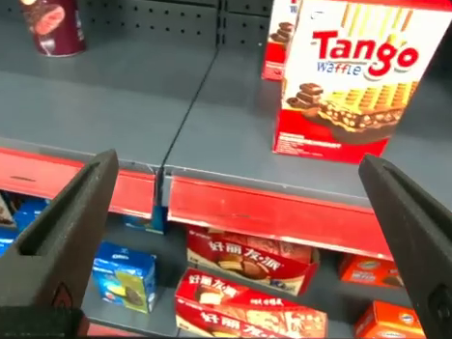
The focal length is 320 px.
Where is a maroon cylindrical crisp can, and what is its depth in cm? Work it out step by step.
Pixel: (53, 17)
Endpoints: (29, 29), (80, 18)
Size in pixels = √((80 - 29)² + (29 - 18)²) = 52 px
Actual size ≈ 6.6 cm
Distance = focal length × actual size / size in pixels = 320 × 6.6 / 52 = 40.6 cm
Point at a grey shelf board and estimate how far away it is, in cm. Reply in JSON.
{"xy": [448, 145], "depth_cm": 33.1}
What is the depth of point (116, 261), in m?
0.509
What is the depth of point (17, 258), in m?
0.075
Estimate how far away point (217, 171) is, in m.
0.284
